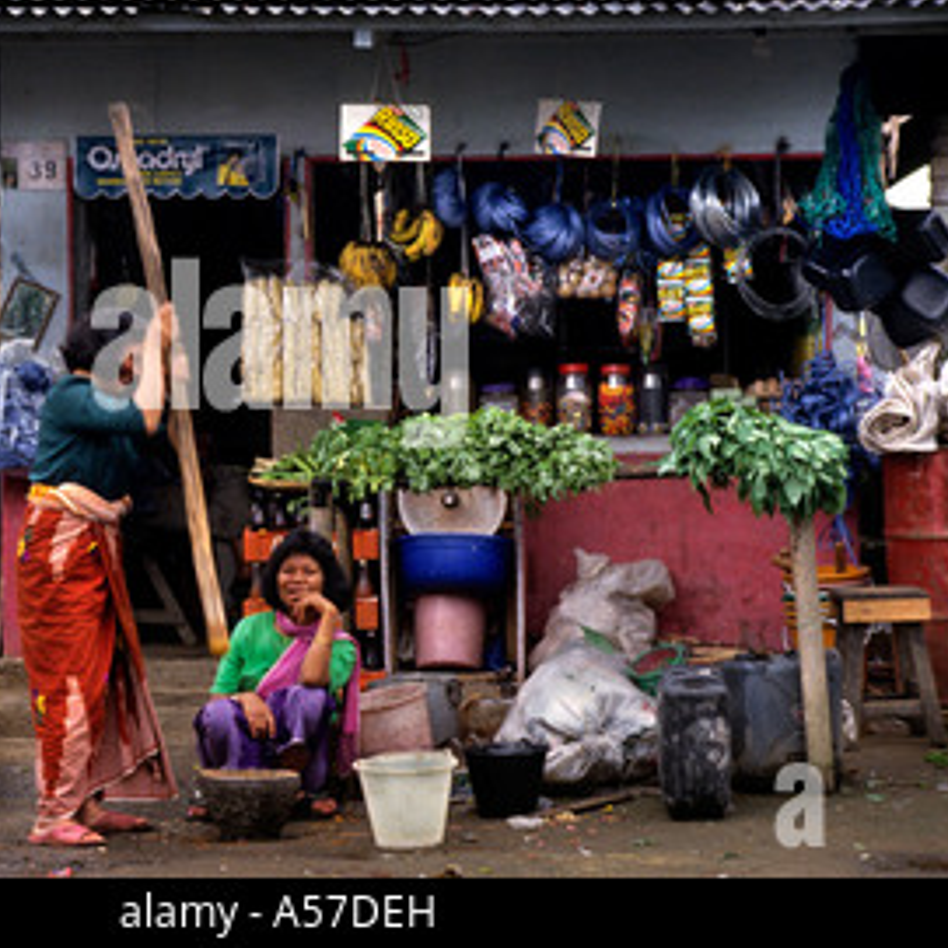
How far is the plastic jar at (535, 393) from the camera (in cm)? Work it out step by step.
Opposite edges: (537, 368), (537, 423)
True size ≈ 30.7 cm
Apparent size = 423 - 368 = 55 px
Focal length ≈ 1980 px
Distance from the camera = focal length * true size / apparent size = 1980 * 30.7 / 55 = 1105.2 cm
